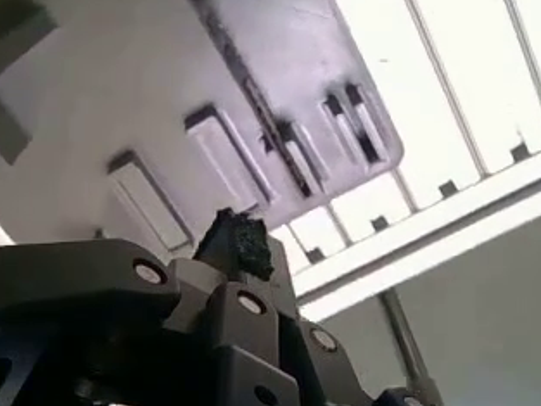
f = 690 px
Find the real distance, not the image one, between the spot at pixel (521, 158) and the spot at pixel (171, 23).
19.4 centimeters.
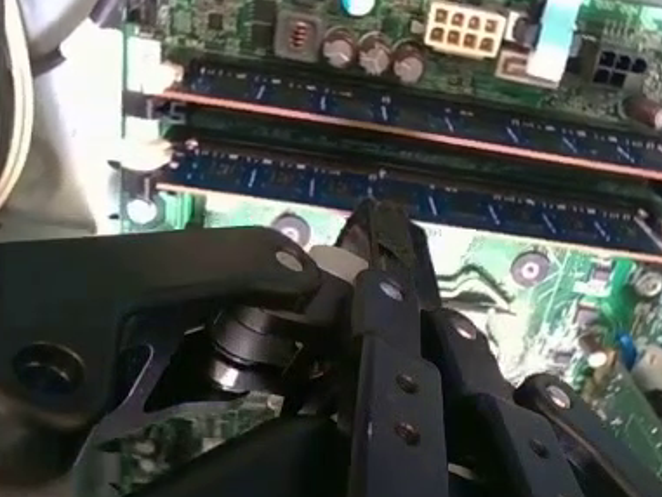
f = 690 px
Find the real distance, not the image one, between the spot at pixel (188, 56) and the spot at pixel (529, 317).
13.0 centimeters.
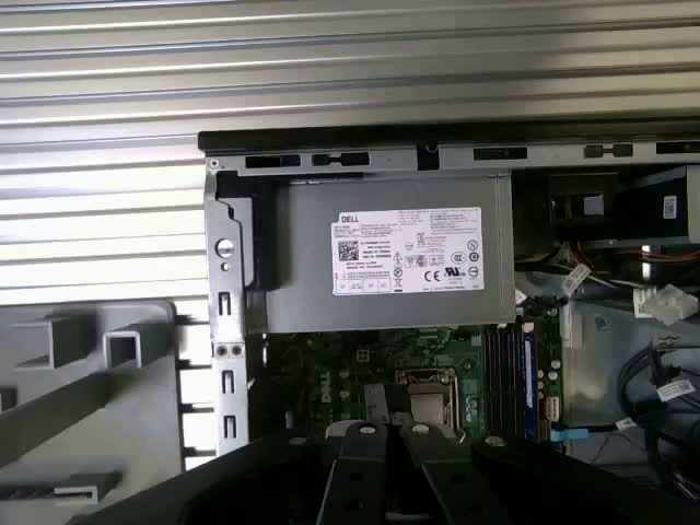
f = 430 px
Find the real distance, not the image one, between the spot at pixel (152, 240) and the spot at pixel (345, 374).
20.4 centimeters.
